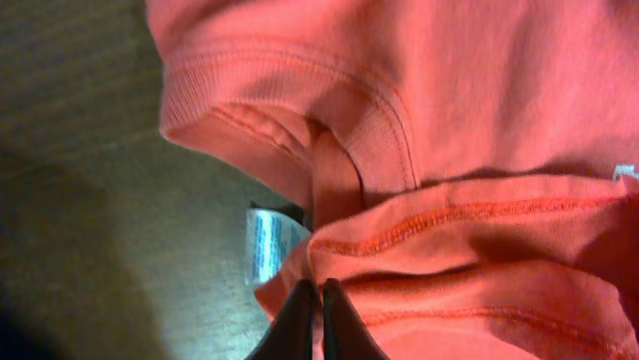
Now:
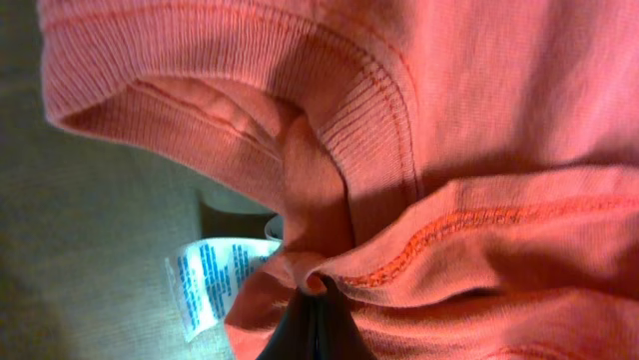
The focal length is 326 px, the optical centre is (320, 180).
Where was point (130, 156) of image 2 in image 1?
[200, 163]
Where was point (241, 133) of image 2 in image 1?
[278, 145]
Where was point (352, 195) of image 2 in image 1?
[366, 187]
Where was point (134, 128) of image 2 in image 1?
[206, 142]
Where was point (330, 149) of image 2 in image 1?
[349, 153]
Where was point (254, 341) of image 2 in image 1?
hidden
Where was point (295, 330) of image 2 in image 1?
on the gripper
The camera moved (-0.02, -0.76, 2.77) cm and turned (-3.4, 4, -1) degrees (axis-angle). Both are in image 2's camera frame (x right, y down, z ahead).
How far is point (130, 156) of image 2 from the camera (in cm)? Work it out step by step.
Same point in image 1: (200, 163)
Lens distortion: small
With the camera's turn undone = (200, 163) rotated by (3.4, -4, 1) degrees = (173, 140)
Shift in x = 173 - 130 = 43 px
Pixels from centre = 173 - 320 = -147 px
Depth = (focal length * move right - pixels from centre * move ahead) / shift = (326 * (-0.02) - (-147) * 2.77) / 43 = (-6.52 - (-407.19)) / 43 = 400.67 / 43 = 9.3 cm
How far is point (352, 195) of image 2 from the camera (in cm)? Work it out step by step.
Same point in image 1: (366, 187)
Lens distortion: small
With the camera's turn undone = (366, 187) rotated by (3.4, -4, 1) degrees = (343, 168)
Shift in y = 168 - 195 = -27 px
Pixels from centre = 168 - 180 = -12 px
Depth = (focal length * move down - pixels from centre * move ahead) / shift = (326 * (-0.76) - (-12) * 2.77) / (-27) = (-247.76 - (-33.24)) / (-27) = -214.52 / (-27) = 7.9 cm
